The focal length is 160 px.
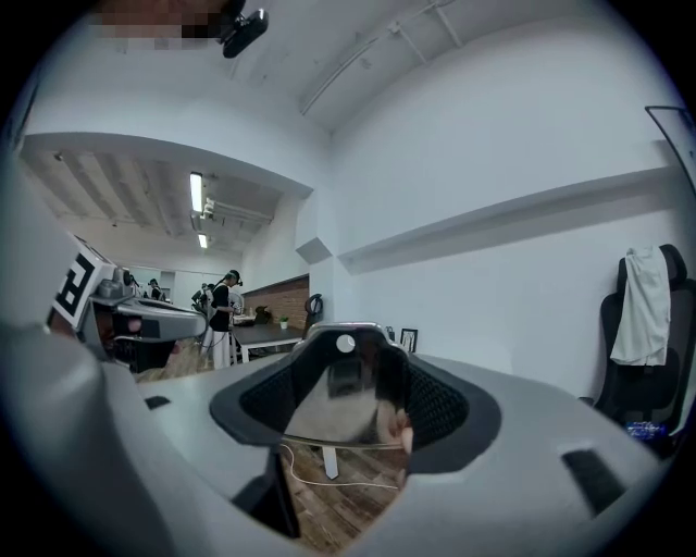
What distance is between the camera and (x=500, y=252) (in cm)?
66.8

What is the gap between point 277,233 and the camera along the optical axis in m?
2.740

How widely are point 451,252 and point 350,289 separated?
0.846 metres

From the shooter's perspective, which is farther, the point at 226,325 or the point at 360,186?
the point at 226,325

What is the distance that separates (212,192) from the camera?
231.8 centimetres

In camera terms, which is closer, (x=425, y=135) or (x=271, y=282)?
(x=425, y=135)

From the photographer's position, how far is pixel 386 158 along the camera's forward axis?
1.044 m

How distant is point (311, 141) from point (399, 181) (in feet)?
4.028

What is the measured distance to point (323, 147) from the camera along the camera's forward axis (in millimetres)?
1575

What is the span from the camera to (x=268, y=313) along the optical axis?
2.956 m

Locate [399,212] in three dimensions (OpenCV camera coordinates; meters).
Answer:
(0.311, -0.386, 0.953)

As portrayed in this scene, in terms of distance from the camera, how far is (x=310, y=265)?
1.637 meters

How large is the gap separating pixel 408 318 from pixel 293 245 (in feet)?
5.860

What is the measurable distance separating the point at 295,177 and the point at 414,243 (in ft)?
3.722

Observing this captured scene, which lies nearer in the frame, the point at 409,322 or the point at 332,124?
the point at 409,322

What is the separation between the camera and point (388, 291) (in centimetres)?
116.7

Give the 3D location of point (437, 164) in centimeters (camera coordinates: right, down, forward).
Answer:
(50.3, -62.8, 76.4)
